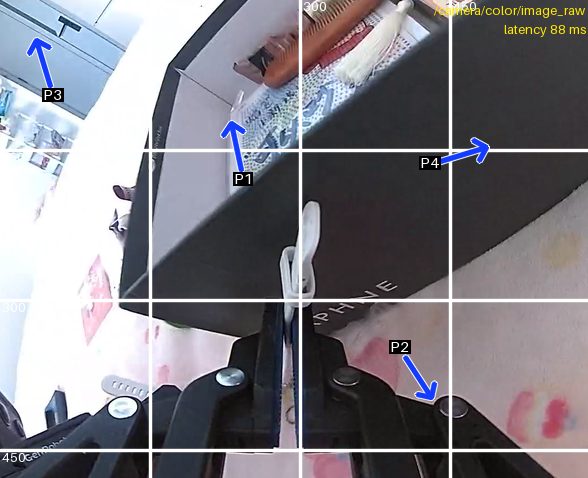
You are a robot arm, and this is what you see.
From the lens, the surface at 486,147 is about 8.4 cm away.
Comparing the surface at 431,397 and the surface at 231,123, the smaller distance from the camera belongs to the surface at 431,397.
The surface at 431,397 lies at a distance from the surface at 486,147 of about 9.1 cm.
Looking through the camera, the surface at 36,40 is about 177.8 cm away.
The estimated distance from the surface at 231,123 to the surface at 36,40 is 279.5 cm.
